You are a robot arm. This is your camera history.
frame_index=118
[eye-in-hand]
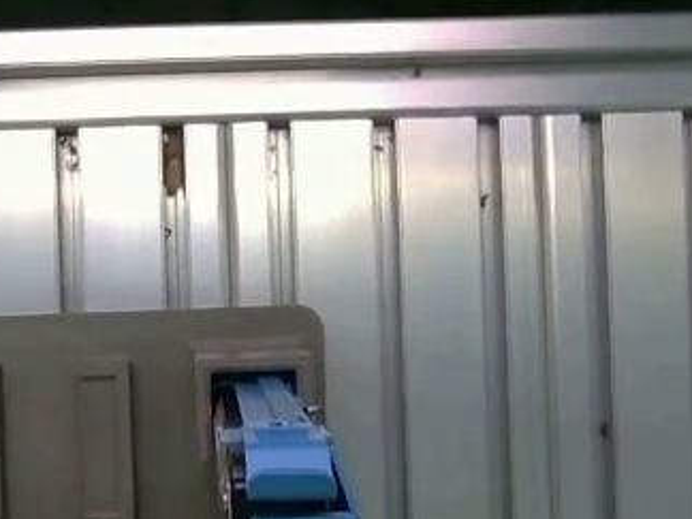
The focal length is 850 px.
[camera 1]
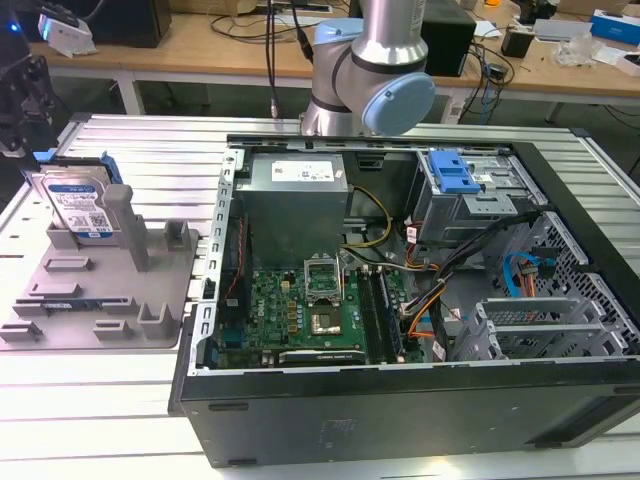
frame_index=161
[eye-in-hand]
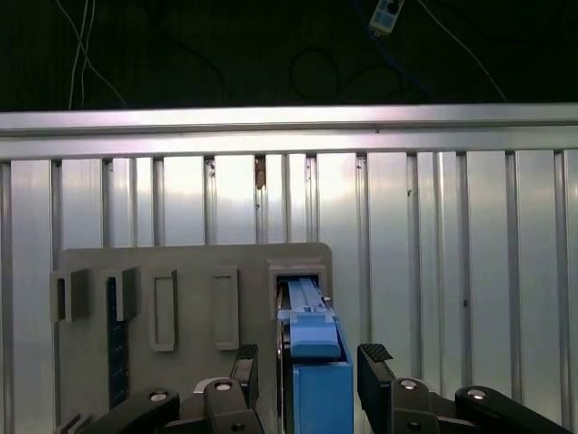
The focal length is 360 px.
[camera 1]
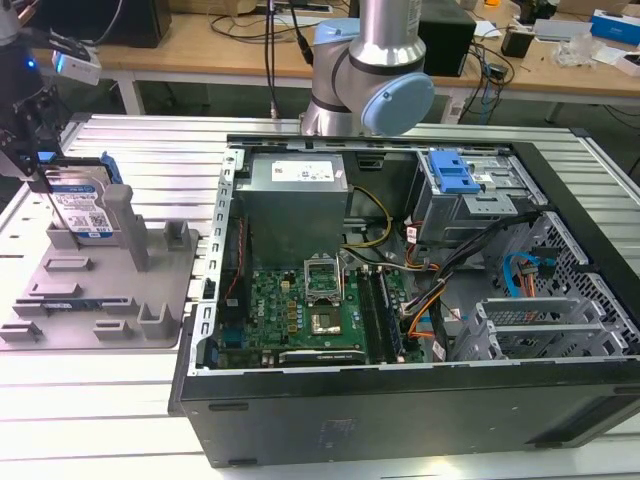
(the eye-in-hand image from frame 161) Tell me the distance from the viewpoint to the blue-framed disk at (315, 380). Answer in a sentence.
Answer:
The distance from the camera to the blue-framed disk at (315, 380) is 122 mm.
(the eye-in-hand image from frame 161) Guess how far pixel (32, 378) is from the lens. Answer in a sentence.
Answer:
The range from the camera to pixel (32, 378) is 276 mm.
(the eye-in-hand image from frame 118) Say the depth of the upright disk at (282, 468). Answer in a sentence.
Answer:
Seen from the camera, the upright disk at (282, 468) lies at a depth of 157 mm.
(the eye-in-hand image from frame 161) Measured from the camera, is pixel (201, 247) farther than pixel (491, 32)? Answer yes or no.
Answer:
no
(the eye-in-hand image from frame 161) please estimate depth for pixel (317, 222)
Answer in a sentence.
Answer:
Relative to the camera, pixel (317, 222) sits at a depth of 285 mm.
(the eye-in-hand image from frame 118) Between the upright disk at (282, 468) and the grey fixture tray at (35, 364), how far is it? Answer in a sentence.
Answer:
distance from the grey fixture tray at (35, 364) to the upright disk at (282, 468) is roughly 172 mm
